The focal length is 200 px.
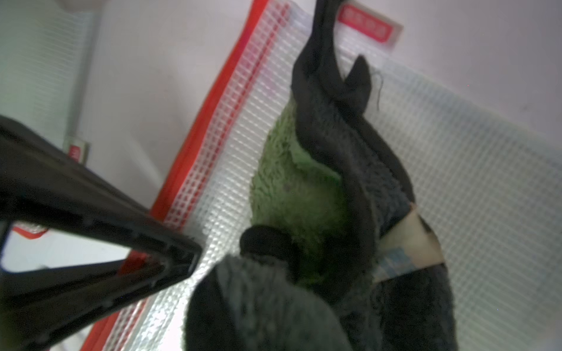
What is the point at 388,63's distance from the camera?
0.09 meters

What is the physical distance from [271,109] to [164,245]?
0.07m

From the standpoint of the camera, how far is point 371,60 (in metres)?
0.09

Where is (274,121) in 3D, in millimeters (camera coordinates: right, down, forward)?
(-3, -24, 96)

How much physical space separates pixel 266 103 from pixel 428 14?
8.1 centimetres

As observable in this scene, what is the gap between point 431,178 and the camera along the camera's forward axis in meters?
0.09

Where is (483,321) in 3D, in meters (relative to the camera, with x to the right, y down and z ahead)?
(0.094, 0.064, 0.092)

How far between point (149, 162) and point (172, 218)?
0.04 m

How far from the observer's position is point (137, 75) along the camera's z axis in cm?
10.7

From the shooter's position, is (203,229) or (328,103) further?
(203,229)

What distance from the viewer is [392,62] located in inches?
3.55

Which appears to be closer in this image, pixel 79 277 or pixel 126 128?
pixel 79 277

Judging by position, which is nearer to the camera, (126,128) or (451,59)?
(451,59)

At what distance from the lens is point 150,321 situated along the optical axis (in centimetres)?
10.9

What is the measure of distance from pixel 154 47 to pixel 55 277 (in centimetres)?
10.5

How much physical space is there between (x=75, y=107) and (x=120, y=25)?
51 mm

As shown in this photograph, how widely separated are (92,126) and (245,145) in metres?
0.09

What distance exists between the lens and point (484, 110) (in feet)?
0.29

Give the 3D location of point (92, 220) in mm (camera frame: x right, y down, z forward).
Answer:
(-60, 14, 63)

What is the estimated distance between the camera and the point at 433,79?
0.292 feet

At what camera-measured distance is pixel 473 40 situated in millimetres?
87
